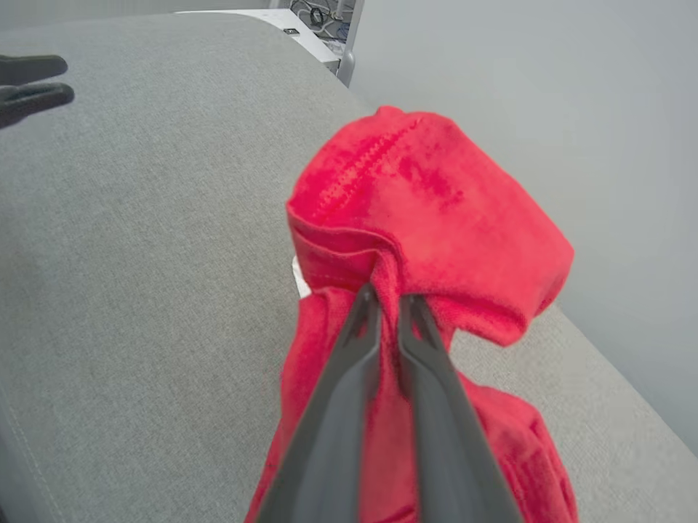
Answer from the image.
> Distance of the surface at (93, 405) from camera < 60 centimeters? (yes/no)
Yes
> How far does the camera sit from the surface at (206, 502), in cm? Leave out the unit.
25.5
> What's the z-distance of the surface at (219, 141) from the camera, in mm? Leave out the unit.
418
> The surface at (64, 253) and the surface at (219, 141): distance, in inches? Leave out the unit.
7.5
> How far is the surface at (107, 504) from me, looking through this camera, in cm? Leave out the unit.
24.9
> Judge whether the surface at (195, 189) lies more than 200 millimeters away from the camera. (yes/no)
Yes
